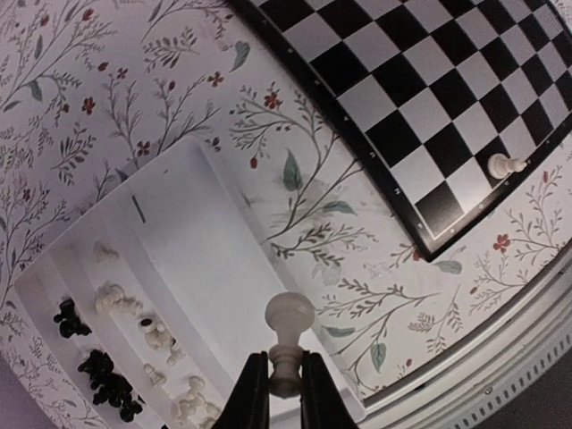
**Question:** In this picture, how far from the camera is the surface at (303,240) (inches)? Return JSON.
**Answer:** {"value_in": 9}

**Question:** The surface at (303,240) and the surface at (229,21): distance (inches)? Return JSON.
**Answer:** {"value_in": 7}

**Question:** What's the depth to the surface at (87,232) (inches)? Return JSON.
**Answer:** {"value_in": 10}

**Question:** Is the surface at (545,195) more than 4 inches from where the picture was taken? Return JSON.
**Answer:** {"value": true}

**Question:** Work out how far the surface at (381,99) is from the camera's viewpoint. Report lengths in inches. Return JSON.
**Answer:** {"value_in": 8}

**Question:** So how far away from us is the surface at (229,21) in this picture (inches)? Return JSON.
**Answer:** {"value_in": 9}

